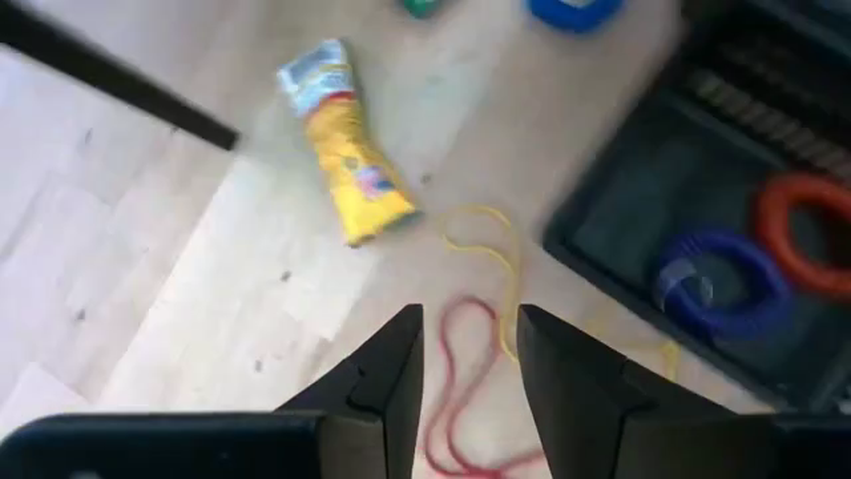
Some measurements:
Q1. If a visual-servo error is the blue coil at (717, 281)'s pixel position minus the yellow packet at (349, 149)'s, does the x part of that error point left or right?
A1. right

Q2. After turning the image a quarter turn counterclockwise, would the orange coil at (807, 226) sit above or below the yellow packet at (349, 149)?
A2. above

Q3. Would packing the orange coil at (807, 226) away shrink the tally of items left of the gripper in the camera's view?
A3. no

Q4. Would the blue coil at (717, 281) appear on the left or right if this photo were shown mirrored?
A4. left

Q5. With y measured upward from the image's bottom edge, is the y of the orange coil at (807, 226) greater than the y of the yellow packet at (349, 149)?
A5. no

